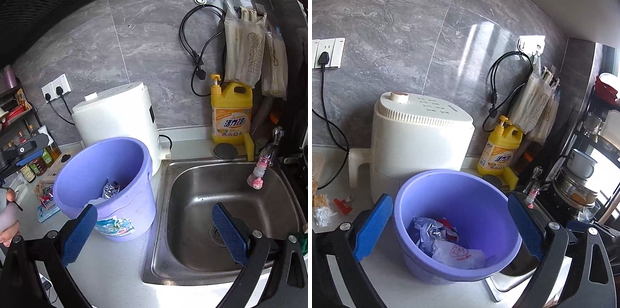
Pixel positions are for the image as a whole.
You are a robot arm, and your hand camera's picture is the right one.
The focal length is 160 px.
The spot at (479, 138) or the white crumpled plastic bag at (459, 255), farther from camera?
the spot at (479, 138)

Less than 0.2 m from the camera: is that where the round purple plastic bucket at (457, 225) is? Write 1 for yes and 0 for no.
0

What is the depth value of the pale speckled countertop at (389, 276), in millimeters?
198 mm

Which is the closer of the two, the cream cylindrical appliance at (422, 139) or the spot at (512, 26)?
the cream cylindrical appliance at (422, 139)

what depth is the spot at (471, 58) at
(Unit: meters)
0.418 m

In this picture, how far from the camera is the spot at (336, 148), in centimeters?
36.4 cm

